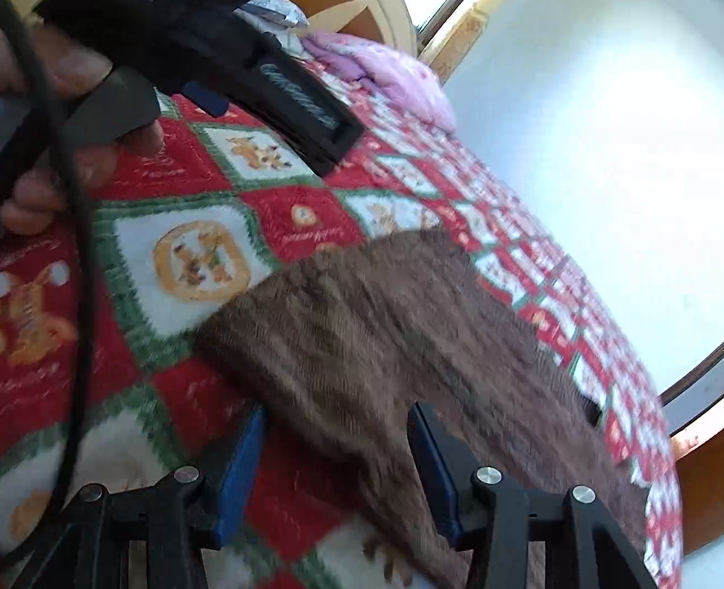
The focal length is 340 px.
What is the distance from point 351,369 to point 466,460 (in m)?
0.069

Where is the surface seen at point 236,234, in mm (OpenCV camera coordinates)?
(-67, -33, 172)

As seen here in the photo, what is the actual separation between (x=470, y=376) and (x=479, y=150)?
7.360 ft

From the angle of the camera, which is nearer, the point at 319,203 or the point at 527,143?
the point at 319,203

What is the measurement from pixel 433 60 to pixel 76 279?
1.879 metres

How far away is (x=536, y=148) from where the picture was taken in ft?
6.002

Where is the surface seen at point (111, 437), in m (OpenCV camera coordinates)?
(-0.079, 0.044, 0.078)

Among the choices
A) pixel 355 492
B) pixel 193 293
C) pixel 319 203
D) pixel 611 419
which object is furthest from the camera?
pixel 611 419

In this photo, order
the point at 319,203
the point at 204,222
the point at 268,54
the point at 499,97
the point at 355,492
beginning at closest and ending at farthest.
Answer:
the point at 268,54 < the point at 355,492 < the point at 204,222 < the point at 319,203 < the point at 499,97

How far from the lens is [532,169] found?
1.882 metres

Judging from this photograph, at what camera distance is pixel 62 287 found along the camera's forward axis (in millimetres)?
94

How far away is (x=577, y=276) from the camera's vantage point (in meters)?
0.910

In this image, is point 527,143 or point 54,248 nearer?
point 54,248

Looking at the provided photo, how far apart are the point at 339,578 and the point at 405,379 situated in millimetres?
97

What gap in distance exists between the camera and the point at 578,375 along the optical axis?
348 millimetres

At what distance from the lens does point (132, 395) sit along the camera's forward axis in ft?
0.299

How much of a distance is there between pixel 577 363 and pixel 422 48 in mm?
1687

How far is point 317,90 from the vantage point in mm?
105

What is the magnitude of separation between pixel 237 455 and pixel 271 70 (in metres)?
0.117

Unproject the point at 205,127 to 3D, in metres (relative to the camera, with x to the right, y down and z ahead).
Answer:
(-0.120, -0.135, 0.224)

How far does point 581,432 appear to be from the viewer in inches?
8.85

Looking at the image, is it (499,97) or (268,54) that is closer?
(268,54)

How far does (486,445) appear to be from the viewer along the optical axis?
0.506 ft
